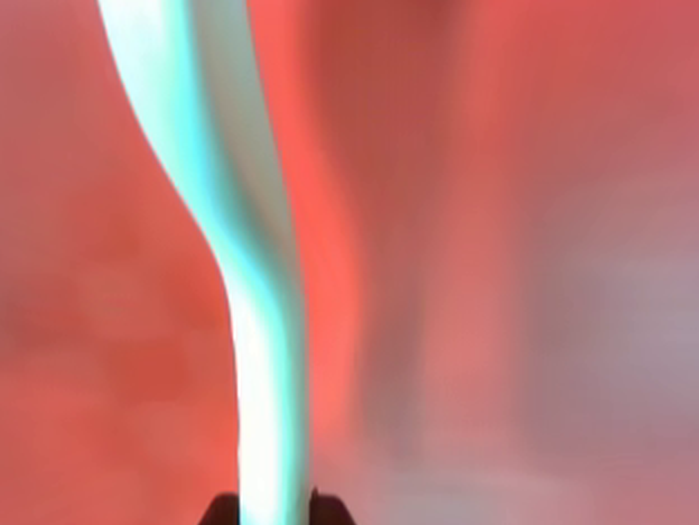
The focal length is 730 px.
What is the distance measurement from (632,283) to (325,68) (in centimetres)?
5.4

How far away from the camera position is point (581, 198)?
0.341ft

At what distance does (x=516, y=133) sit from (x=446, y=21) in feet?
0.058

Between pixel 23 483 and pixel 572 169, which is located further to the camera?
pixel 23 483

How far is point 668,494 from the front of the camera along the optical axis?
0.130m

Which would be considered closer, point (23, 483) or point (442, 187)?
point (442, 187)

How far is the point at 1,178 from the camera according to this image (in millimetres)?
100

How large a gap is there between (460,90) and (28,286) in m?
0.070

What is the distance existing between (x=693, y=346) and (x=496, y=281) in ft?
0.105

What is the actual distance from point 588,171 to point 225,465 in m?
0.075

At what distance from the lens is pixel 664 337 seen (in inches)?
4.47

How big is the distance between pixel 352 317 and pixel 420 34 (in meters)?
0.042

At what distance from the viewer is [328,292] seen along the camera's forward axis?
0.359 feet

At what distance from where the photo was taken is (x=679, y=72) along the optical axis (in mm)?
97

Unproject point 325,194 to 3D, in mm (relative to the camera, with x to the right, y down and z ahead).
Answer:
(-4, -10, 102)

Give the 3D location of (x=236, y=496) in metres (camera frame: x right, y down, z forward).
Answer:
(-0.014, 0.029, 0.090)

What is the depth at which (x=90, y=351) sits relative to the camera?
0.369 ft

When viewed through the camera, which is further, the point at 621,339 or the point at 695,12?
the point at 621,339

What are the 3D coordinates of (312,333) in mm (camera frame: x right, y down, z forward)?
(-6, 11, 112)

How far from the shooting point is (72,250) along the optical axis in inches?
4.14

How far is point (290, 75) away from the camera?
9.5cm
